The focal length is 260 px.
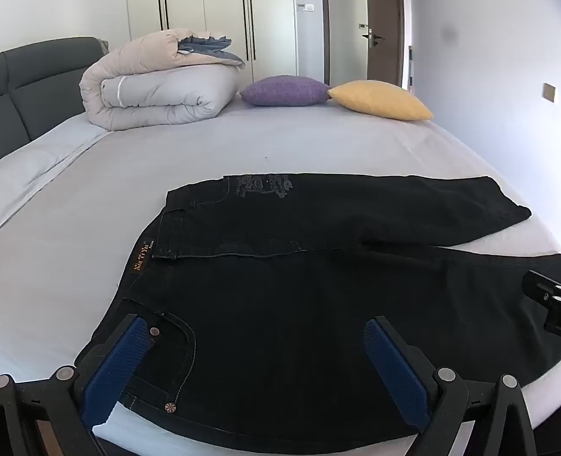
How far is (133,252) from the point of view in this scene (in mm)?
304

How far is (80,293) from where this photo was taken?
1.000 feet

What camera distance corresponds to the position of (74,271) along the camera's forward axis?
342mm

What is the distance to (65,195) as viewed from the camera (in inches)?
21.66

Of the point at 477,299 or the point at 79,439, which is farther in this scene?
the point at 477,299

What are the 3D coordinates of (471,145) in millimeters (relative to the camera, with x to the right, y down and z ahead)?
(1640, -727, 1773)

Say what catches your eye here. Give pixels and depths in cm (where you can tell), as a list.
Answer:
- bed [306,145]: 69.2 cm
- black pants [306,274]

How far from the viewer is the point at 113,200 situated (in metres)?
0.512

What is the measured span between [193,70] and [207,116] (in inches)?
8.21

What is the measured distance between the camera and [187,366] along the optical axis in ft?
0.642

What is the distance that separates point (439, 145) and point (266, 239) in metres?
0.765

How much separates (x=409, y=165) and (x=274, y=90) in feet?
2.241

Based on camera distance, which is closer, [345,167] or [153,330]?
[153,330]

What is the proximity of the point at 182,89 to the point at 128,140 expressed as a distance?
285 millimetres

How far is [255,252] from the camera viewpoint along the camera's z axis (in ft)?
1.000

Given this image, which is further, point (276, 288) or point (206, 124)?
point (206, 124)

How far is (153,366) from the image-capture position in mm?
193

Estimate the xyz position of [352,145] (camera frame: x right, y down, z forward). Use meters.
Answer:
(0.199, -0.226, 0.694)
